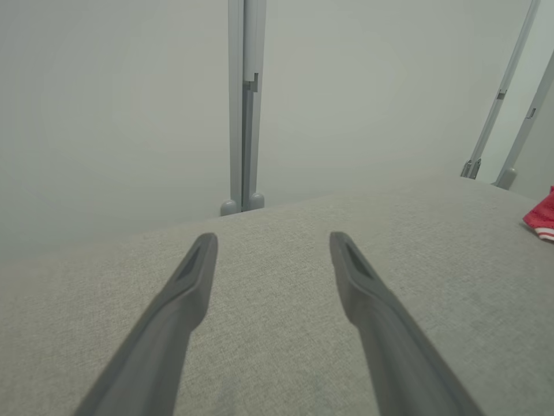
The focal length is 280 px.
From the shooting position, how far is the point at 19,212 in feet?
1.46

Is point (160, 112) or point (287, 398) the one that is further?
point (160, 112)

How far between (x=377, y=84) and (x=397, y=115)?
0.13 metres

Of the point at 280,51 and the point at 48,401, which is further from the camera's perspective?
the point at 280,51

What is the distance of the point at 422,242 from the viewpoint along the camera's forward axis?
30.6 cm

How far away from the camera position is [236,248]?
11.09 inches

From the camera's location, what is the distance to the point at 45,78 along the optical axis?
39.9cm

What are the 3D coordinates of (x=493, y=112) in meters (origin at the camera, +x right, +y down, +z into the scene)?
(0.800, -0.351, 1.021)

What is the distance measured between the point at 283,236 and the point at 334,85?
0.50m

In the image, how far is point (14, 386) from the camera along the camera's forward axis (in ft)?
0.48

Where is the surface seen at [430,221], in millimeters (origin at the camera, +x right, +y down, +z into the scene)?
(196, 17, 354)

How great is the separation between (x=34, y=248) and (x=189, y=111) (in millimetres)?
366

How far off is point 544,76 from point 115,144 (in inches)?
48.24

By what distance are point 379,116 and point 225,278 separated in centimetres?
70.5

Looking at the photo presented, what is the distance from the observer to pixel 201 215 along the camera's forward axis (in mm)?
631

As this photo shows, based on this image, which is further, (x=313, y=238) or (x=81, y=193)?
(x=81, y=193)

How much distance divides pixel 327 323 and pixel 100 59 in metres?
0.49

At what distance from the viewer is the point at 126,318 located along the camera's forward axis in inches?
7.57

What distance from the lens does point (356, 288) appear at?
0.260ft

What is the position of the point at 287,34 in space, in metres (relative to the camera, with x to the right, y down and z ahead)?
(0.021, -0.344, 0.567)

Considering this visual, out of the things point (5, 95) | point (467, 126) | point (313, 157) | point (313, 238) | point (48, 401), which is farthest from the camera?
point (467, 126)

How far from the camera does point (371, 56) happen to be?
680mm

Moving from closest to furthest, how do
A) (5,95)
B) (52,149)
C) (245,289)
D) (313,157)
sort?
(245,289), (5,95), (52,149), (313,157)
